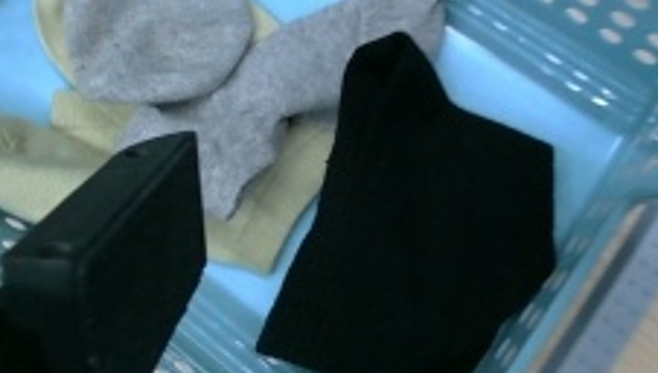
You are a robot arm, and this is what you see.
the depth at the grey socks at (205, 42)? Use a full sentence. Answer: In camera coordinates, the grey socks at (205, 42) have a depth of 10.2 in.
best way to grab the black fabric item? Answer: Pinch a raised fold of the cloth and lift it slowly so it doesn't drag the other pieces along.
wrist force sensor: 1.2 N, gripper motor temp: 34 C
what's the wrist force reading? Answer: 1.2 N
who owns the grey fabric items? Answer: Can't tell from a photo.
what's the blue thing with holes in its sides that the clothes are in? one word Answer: Basket
Any idea how far the black sock at (423, 217) is from the spot at pixel (639, 150)? Use a full sentence. Answer: Going straight from the black sock at (423, 217) to the spot at pixel (639, 150) covers 3.1 in.
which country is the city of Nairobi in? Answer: Kenya
In the actual world, the grey socks at (205, 42) are how far from the spot at pixel (339, 71)? Use a full sentence. Answer: In the real scene, the grey socks at (205, 42) and the spot at pixel (339, 71) are separated by 2.3 in, point to point.
